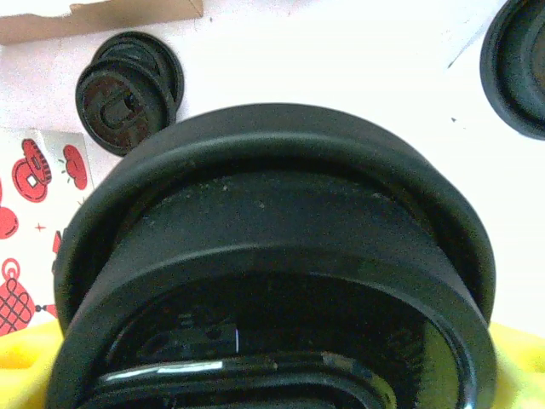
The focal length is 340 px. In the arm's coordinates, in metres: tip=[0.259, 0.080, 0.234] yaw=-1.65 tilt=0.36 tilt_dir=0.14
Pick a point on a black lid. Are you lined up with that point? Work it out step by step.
Black lid: pixel (272, 255)
Going straight down, the gripper lands at: (294, 214)
Gap right in the image ≈ 0.003 m
Gap up in the image ≈ 0.031 m (measured in the arm's xy plane; from this camera angle, the point appears below the landing spot)
Image right, in the arm's axes = (cos(yaw), sin(yaw)) = (cos(-1.65), sin(-1.65)) = (-0.079, -0.997)
Image up, in the arm's axes = (-sin(yaw), cos(yaw)) = (0.997, -0.079)
Move = gap right × image right + gap up × image up = 0.003 × (-0.079, -0.997) + 0.031 × (0.997, -0.079) = (0.031, -0.005) m
New position = tip + move = (0.259, 0.080) + (0.031, -0.005) = (0.290, 0.075) m
Distance to move = √(0.031² + (-0.005)²) = 0.031 m
Lined up (within 0.02 m)? 0.031 ≥ 0.02, so no
